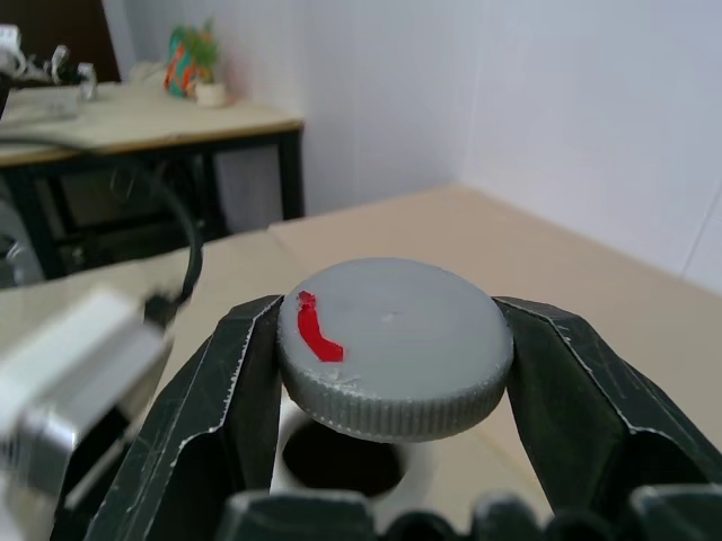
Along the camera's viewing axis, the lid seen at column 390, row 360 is 8 centimetres out.
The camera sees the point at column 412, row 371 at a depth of 8 centimetres.
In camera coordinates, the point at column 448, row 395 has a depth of 7 centimetres.
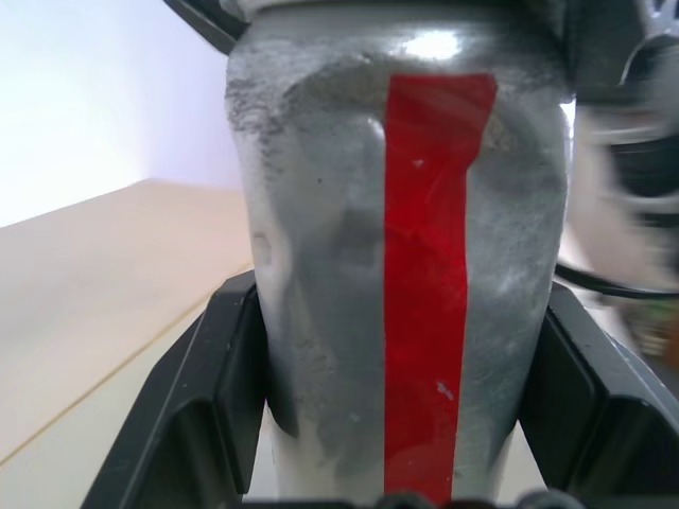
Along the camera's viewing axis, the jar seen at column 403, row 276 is 6 centimetres out.
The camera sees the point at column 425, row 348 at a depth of 6 centimetres.
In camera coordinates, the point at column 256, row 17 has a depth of 6 centimetres.
